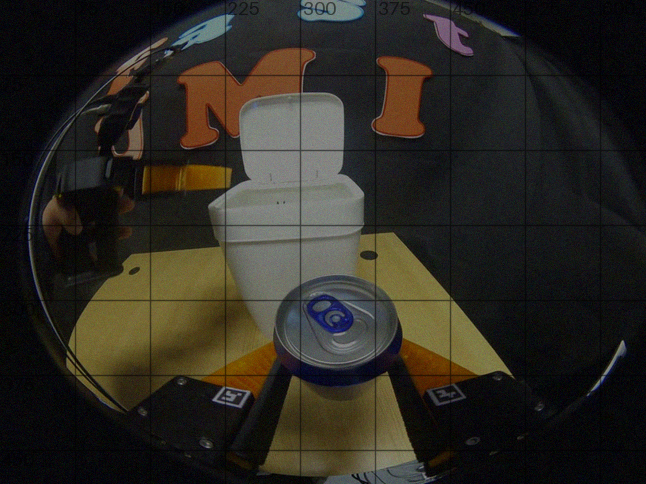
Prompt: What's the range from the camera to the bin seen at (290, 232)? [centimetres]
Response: 26.2 centimetres

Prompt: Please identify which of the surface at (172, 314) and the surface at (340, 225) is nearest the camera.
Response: the surface at (340, 225)

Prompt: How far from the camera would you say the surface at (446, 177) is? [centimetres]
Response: 61.2 centimetres

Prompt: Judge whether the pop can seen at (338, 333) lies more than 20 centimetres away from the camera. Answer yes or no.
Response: no

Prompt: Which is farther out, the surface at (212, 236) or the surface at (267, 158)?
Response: the surface at (212, 236)

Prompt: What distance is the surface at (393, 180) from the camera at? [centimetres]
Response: 62.1 centimetres

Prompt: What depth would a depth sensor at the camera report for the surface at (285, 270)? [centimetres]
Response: 29.4 centimetres

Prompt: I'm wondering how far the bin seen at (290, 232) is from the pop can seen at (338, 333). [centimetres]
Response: 18.9 centimetres

